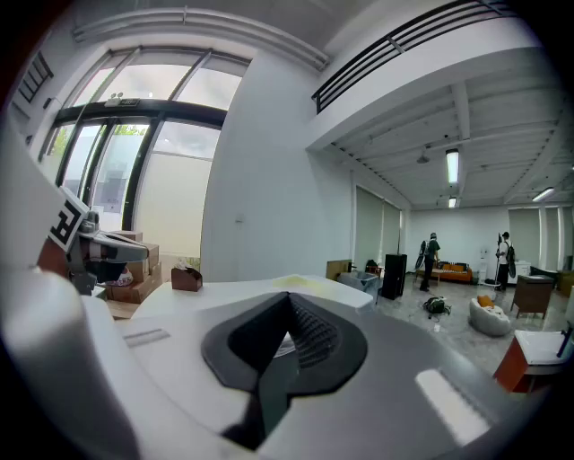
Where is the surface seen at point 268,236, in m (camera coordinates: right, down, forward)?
(-0.240, 0.101, 1.571)

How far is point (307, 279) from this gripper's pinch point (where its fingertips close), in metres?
0.859

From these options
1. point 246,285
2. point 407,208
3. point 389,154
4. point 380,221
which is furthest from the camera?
point 407,208

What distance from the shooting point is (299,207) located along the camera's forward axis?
1.786 metres

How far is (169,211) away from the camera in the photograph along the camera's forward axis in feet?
4.222

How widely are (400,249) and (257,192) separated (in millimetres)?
5105

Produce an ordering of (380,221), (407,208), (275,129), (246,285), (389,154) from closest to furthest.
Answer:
(246,285), (275,129), (389,154), (380,221), (407,208)

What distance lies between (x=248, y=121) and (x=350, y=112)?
3.970 ft

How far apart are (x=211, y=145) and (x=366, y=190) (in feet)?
10.789

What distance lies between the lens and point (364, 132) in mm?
1583

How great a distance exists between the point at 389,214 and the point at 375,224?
1.152m

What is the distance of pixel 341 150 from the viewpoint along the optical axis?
2.113 metres

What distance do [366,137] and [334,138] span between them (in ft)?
2.122

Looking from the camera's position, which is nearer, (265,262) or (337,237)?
(265,262)

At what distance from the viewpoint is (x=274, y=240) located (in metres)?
1.610

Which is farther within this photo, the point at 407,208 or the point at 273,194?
the point at 407,208

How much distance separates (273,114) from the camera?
1.581 meters

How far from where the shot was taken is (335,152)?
2.040 meters

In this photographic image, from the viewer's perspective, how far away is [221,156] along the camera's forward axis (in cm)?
129.6

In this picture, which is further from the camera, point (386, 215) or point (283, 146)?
point (386, 215)

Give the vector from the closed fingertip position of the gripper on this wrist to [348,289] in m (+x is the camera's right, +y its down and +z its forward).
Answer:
(0.410, 0.366, 0.724)

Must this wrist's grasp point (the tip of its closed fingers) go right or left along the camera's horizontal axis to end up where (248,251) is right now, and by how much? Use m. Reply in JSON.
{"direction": "left", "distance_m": 0.438}

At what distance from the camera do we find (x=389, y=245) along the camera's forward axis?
3795mm

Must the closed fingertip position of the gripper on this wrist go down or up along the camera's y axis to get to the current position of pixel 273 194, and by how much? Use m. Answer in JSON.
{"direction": "up", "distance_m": 0.459}

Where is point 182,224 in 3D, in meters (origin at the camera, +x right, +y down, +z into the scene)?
(-1.267, -0.047, 1.366)

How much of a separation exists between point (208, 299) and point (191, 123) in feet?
6.990

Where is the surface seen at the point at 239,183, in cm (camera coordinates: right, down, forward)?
(-54.3, -49.0, 140.7)
